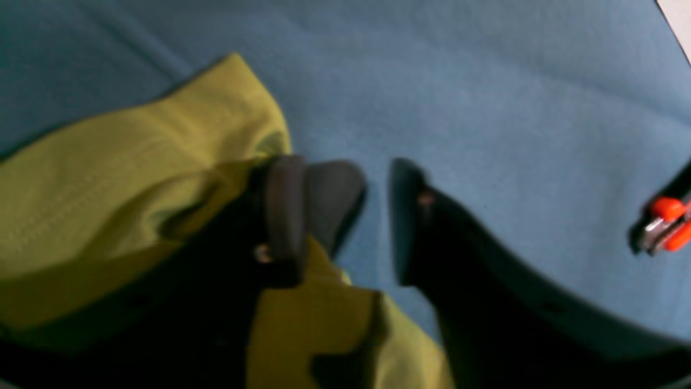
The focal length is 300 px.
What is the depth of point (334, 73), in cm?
11.2
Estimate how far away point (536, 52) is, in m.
0.13
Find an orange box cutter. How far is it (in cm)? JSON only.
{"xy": [665, 235], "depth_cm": 15.7}
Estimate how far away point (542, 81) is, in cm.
13.5
